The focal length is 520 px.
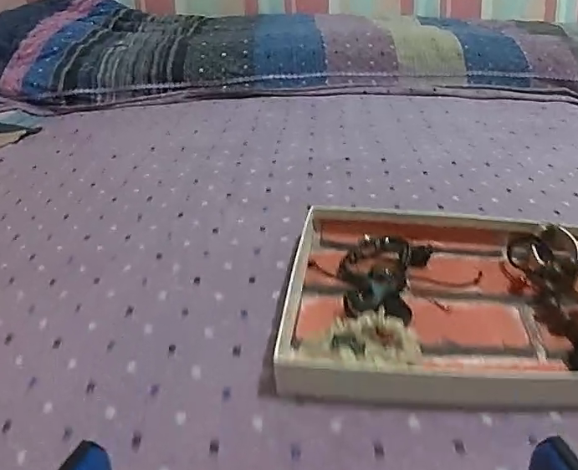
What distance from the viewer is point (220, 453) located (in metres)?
0.312

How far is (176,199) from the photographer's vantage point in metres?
0.680

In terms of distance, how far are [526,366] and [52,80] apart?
1.253m

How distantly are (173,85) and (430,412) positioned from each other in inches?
40.44

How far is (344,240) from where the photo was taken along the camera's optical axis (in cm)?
55.1

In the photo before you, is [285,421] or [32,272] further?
[32,272]

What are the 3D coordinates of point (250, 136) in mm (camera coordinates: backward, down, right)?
(-899, -174, -68)

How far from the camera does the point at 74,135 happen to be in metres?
1.000

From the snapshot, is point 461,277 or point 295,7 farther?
point 295,7

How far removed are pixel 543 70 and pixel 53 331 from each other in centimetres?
120.9

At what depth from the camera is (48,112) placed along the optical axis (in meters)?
1.185

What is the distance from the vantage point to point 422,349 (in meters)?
0.394

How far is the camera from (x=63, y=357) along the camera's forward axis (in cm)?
40.1

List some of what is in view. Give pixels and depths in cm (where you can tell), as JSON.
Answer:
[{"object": "watch", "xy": [544, 247], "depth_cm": 47.8}, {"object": "striped pillow", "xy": [317, 61], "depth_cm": 114.7}, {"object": "black braided bracelet", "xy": [374, 247]}, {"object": "shallow white tray", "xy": [476, 389], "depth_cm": 32.7}]

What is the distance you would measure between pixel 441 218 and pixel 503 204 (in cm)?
15.0

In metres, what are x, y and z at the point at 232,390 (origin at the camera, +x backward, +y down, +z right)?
(-0.366, 0.113, -0.042)

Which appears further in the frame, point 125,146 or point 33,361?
point 125,146

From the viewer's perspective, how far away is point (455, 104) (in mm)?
1073
